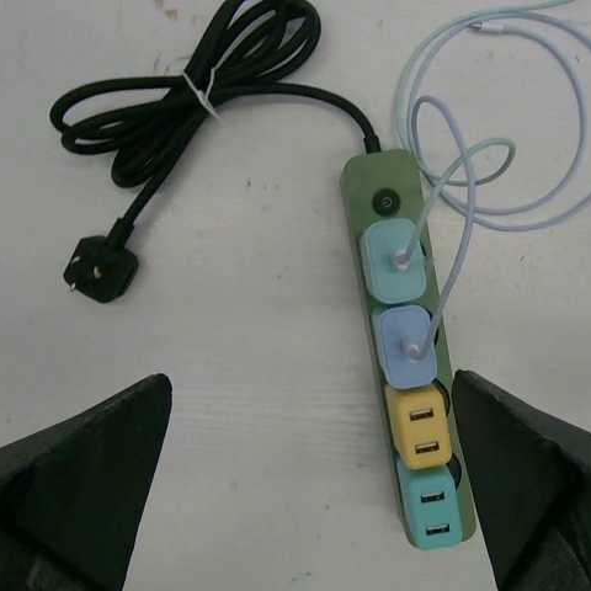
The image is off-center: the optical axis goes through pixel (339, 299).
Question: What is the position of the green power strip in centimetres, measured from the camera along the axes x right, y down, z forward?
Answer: (2.6, -6.9, 28.7)

